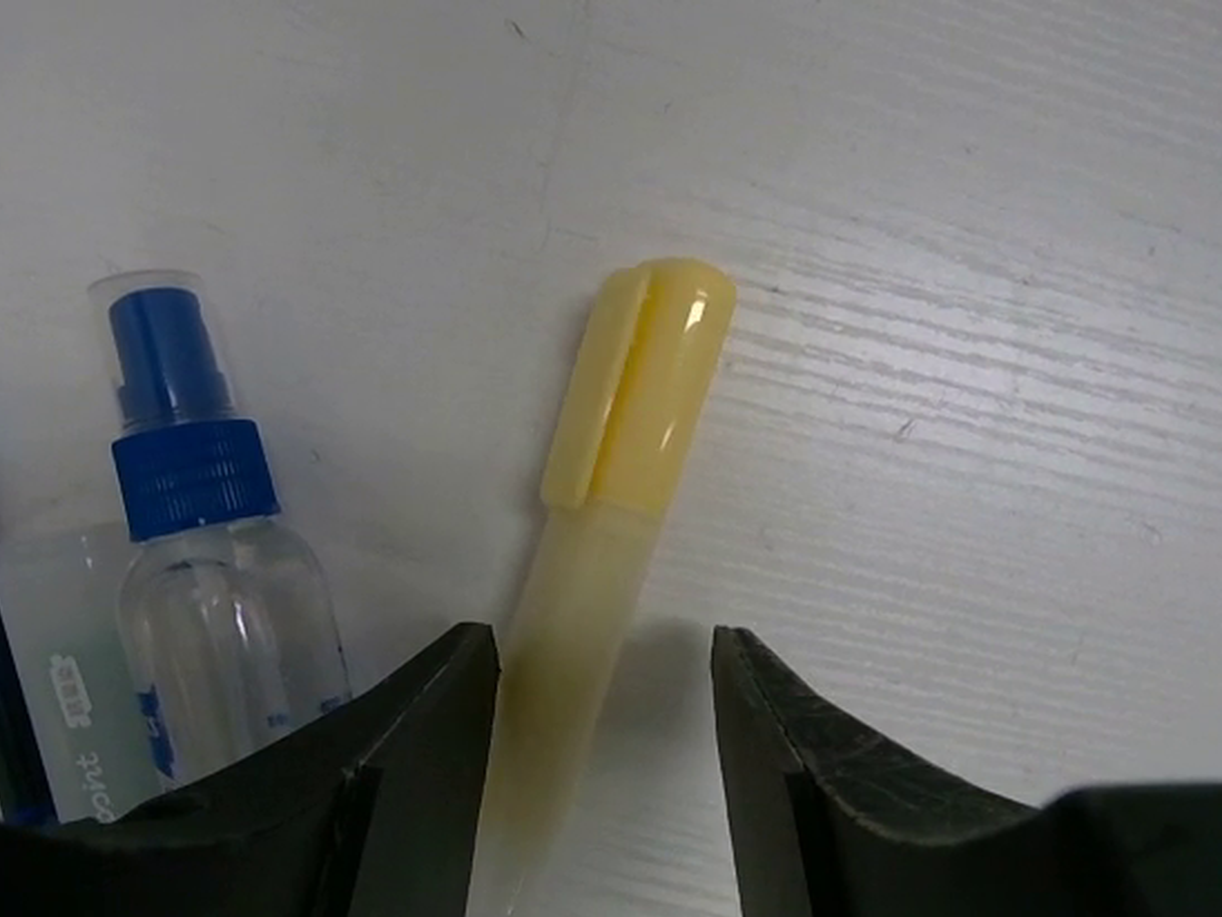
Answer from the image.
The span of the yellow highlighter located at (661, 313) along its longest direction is 4.7 inches.
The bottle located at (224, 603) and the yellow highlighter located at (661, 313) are 3.3 inches apart.
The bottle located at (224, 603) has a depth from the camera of 5.4 inches.
